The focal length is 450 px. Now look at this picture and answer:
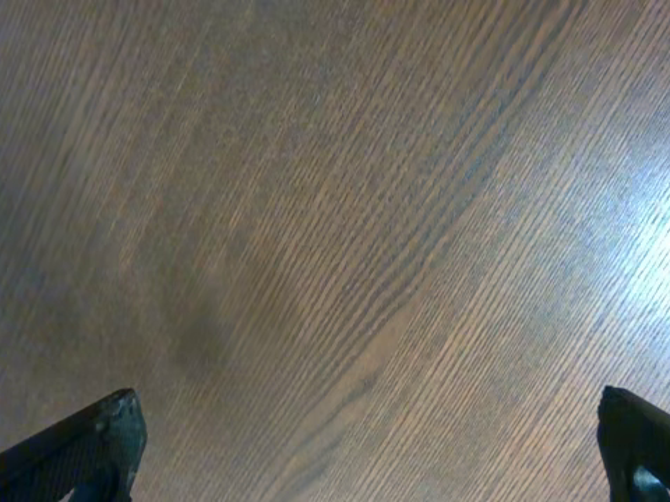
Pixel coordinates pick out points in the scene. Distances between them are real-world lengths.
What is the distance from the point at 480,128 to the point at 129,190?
167mm

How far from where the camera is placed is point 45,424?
0.242 metres

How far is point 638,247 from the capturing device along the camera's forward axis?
0.189m

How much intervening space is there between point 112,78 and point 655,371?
0.284 meters

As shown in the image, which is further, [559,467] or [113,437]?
[559,467]

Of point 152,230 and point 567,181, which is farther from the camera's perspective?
point 152,230

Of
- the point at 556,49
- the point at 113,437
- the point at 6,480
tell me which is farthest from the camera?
the point at 556,49

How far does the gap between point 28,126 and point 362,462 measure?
0.231m

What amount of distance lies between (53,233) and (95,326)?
0.167 feet

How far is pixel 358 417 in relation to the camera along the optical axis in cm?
21.6

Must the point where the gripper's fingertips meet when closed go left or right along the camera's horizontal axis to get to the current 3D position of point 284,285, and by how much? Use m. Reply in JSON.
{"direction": "left", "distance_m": 0.029}

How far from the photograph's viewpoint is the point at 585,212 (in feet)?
0.627

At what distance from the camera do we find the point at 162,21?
0.697ft

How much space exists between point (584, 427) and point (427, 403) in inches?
2.82

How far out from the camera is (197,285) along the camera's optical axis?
0.729ft

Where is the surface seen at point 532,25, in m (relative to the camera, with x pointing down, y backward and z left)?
(-0.096, -0.187, -0.085)

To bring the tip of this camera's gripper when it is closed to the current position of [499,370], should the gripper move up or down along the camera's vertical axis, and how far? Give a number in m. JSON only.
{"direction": "down", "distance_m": 0.020}

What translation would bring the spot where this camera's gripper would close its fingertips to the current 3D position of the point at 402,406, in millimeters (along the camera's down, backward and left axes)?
(39, -117, -27)

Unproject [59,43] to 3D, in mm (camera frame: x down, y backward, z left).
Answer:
(-99, -222, 131)

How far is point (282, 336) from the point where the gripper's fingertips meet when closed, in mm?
127

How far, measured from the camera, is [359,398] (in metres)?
0.215

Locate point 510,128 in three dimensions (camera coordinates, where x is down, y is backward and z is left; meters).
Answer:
(-0.053, -0.193, -0.077)

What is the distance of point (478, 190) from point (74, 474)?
17.3cm

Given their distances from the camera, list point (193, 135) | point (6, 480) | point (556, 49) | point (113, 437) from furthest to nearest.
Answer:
point (193, 135)
point (556, 49)
point (113, 437)
point (6, 480)

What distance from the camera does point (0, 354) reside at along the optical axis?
24.2 cm

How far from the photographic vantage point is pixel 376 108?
0.659 feet

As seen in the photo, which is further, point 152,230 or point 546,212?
point 152,230
